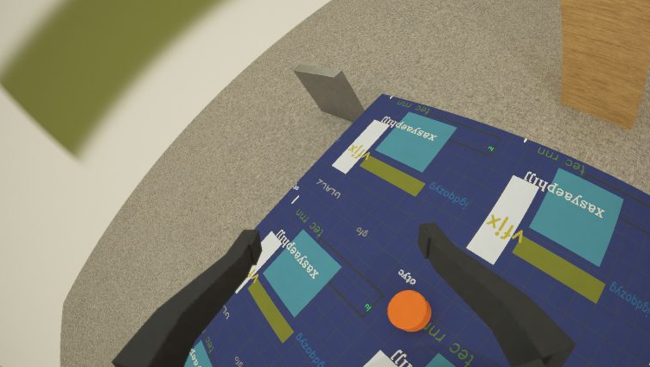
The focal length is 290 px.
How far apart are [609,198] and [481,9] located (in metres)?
2.686

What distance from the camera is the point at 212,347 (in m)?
0.420

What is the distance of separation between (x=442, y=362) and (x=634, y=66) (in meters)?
1.436

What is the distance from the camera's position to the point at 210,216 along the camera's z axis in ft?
7.163

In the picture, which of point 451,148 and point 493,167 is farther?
point 451,148

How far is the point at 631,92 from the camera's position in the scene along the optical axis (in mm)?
709

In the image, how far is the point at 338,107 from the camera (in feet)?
6.238

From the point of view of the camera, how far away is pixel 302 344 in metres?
0.353

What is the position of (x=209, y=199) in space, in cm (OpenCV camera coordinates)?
(-100.1, 14.3, 233.5)

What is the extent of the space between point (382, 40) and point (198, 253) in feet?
8.203

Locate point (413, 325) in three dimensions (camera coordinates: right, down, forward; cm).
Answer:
(9.4, 15.4, 27.1)

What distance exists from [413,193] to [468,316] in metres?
0.195

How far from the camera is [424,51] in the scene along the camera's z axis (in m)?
2.040

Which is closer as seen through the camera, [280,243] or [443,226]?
[443,226]

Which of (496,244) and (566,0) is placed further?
(566,0)

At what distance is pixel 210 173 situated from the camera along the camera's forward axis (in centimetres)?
261.3

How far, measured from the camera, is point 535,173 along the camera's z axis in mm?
317

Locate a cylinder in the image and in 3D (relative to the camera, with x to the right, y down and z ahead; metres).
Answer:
(409, 311), at (0.092, 0.142, 0.283)
